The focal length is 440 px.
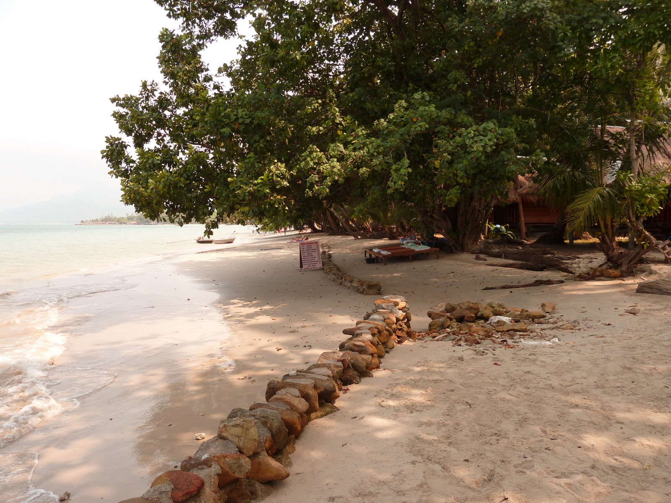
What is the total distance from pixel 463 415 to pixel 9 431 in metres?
4.22

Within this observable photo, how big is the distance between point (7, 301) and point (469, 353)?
43.0 ft

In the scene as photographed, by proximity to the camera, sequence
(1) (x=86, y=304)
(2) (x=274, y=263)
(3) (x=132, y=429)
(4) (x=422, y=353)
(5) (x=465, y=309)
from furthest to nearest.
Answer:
(2) (x=274, y=263)
(1) (x=86, y=304)
(5) (x=465, y=309)
(4) (x=422, y=353)
(3) (x=132, y=429)

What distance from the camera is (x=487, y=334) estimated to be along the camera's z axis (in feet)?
18.3

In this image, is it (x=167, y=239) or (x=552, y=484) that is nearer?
(x=552, y=484)

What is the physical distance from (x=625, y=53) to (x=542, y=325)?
5432 millimetres

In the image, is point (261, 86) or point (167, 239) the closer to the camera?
point (261, 86)

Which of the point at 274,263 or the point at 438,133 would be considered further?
the point at 274,263

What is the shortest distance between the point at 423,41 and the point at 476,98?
185cm

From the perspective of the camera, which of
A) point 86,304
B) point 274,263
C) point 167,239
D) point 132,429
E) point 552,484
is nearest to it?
point 552,484

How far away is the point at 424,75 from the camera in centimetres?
977

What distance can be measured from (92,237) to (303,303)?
7106 centimetres

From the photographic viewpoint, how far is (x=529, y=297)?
7.91 meters

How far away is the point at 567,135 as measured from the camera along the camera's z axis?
367 inches

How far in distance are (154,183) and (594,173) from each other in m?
9.18

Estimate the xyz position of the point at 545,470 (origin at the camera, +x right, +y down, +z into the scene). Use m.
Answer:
(1.32, 1.38, 2.74)

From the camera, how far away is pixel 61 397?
4.95 meters

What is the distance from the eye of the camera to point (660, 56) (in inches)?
380

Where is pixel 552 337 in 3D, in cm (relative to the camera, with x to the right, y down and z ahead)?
(266, 106, 536)

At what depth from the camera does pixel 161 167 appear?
968cm

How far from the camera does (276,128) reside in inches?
373

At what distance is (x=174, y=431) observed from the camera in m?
3.92

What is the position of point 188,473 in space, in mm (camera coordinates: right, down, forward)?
(-854, 1288, 2533)
